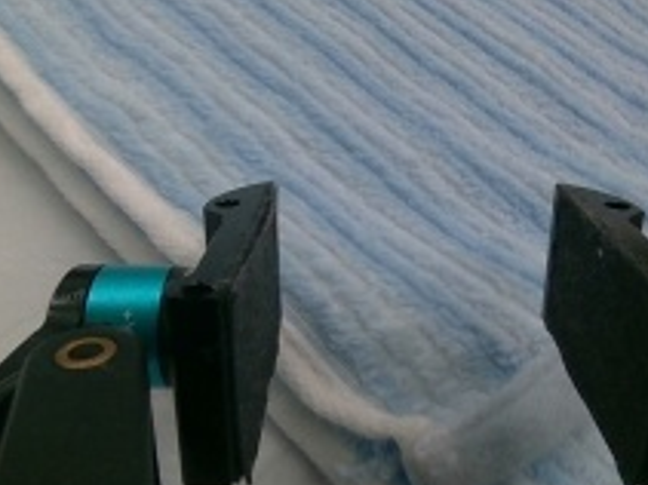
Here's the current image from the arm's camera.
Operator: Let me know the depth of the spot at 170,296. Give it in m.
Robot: 0.070 m
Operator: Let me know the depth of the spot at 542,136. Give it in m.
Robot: 0.168 m
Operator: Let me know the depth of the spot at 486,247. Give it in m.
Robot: 0.145 m
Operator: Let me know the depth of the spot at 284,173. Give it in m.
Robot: 0.148 m
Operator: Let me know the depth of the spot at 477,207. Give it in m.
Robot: 0.151 m
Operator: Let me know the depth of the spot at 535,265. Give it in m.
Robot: 0.144 m
